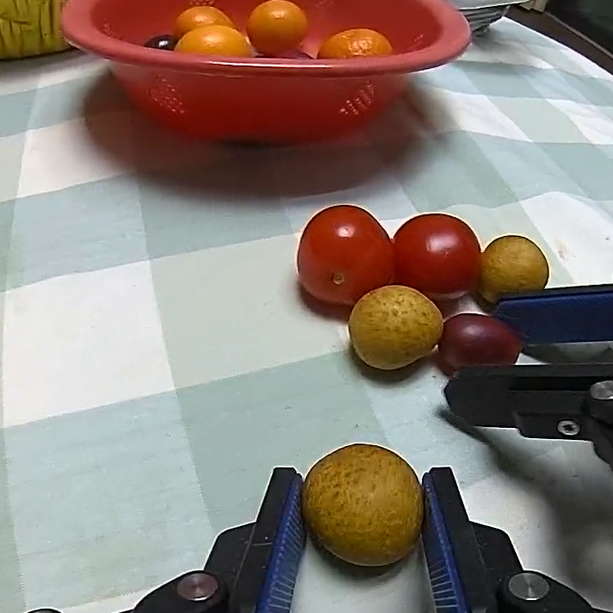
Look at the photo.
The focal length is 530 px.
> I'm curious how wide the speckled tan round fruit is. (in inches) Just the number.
1.0
